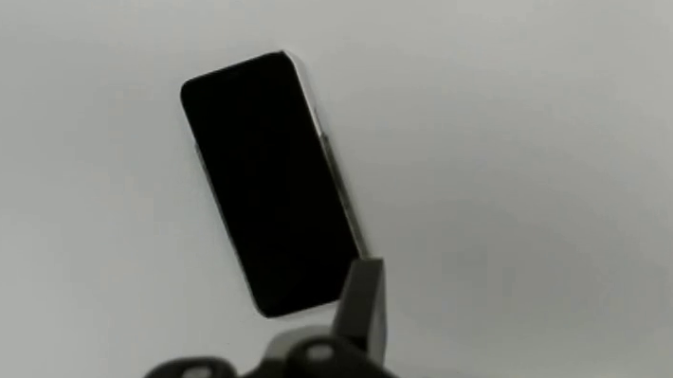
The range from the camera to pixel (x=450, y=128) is 389 millimeters.
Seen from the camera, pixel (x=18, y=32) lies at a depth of 449 millimeters.
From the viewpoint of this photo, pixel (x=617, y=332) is 379 millimeters away.
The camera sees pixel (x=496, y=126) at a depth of 382 millimeters.
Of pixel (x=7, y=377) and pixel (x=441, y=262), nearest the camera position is pixel (x=441, y=262).
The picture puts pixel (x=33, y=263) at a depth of 470 millimeters.
